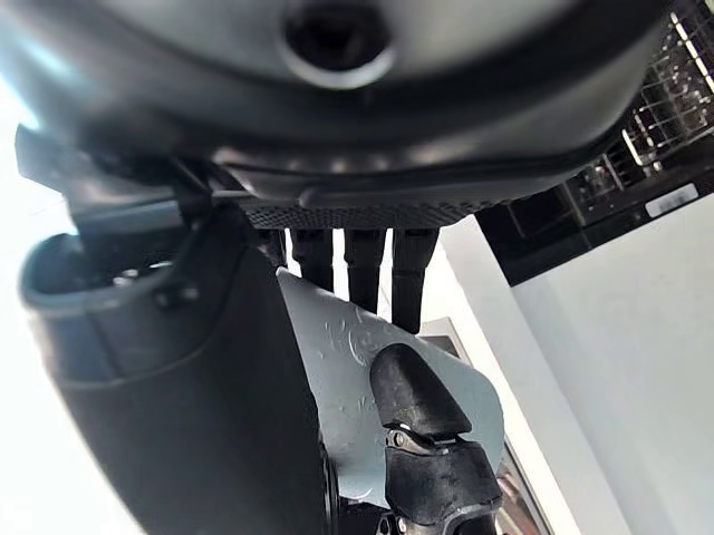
Of the point at column 399, row 66 and the point at column 413, row 401, the camera is closer to the point at column 399, row 66.
The distance from the camera to the point at column 599, row 295 is 32 cm.
In this image, the depth of the point at column 422, row 215 is roughly 8 cm.
From where the picture was taken, the point at column 677, row 52 is about 36 cm away.
In this photo, of the point at column 160, row 321 and the point at column 676, row 289, the one closer to the camera is the point at column 160, row 321.
Measured in 3D, the distance from the point at column 399, row 66 to the point at column 422, row 215 is 4 cm.
